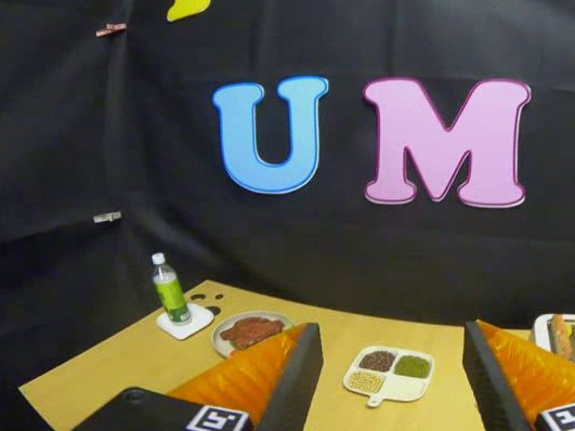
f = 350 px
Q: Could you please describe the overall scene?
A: A light wooden-coloured table holds several items, including a bottle, a plate of what looks like meat, and a white dish divided into compartments. Behind it hangs a dark cloth with a blue letter U and another large letter attached. Two orange and black gripper fingers extend into the view from the bottom.
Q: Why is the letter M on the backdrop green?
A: It is pink, not green.
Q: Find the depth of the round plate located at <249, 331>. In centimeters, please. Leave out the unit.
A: 80.7
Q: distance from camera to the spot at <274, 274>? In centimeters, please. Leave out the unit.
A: 103.7
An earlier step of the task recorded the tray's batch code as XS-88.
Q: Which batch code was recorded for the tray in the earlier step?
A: The recorded batch code was XS-88.
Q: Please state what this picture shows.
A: The picture shows a gripper's view of a table with a bottle, a plate of food and a divided dish, in front of a dark cloth backdrop with large letters on it.
